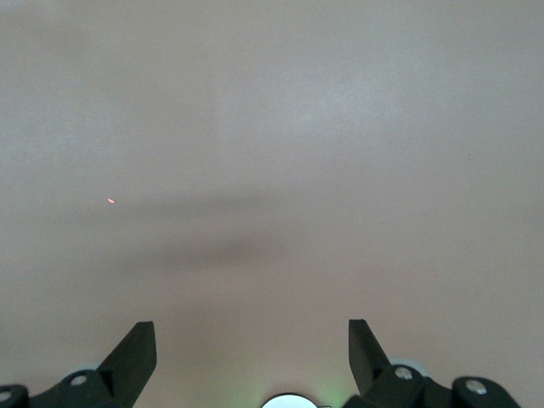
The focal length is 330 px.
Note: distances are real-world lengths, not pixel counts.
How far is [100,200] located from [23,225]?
0.591ft

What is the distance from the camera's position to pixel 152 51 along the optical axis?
61.0cm

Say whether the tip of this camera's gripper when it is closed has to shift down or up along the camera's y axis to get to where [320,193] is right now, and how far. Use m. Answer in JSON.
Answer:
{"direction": "up", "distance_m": 0.083}

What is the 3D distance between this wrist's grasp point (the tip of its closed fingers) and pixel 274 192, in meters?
0.49

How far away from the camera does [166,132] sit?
0.64 metres

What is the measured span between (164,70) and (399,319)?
0.69 metres

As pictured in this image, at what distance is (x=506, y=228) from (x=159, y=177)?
2.288 feet

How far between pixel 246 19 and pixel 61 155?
1.468 feet

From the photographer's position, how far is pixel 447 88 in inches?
23.76

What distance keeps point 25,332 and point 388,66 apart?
945 millimetres

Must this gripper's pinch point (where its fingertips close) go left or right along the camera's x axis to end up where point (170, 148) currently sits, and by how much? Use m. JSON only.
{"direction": "left", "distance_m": 0.192}

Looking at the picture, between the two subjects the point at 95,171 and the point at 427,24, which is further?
the point at 95,171

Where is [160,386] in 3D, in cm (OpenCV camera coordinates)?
(-25.9, 41.1, 74.1)

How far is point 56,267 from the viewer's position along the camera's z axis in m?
0.70

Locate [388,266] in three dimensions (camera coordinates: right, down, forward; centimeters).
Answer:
(23.3, 12.5, 67.2)

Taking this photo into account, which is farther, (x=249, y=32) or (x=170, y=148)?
(x=170, y=148)

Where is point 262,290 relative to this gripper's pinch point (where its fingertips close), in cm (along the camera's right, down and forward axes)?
(-1.4, 11.9, 52.7)

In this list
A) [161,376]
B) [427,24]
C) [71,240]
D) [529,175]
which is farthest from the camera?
[161,376]

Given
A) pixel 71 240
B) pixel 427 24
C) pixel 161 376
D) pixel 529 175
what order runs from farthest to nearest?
pixel 161 376
pixel 71 240
pixel 529 175
pixel 427 24

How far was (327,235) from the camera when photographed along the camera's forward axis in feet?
2.18

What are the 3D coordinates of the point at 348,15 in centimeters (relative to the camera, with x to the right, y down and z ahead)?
(13.4, -34.1, 58.7)

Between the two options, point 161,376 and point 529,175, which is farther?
point 161,376

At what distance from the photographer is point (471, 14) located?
57.9 cm

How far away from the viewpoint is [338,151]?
2.074 feet

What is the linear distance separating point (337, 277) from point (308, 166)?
9.37 inches

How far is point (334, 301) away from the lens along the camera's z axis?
0.69m

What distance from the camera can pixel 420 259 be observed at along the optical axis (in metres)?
0.67
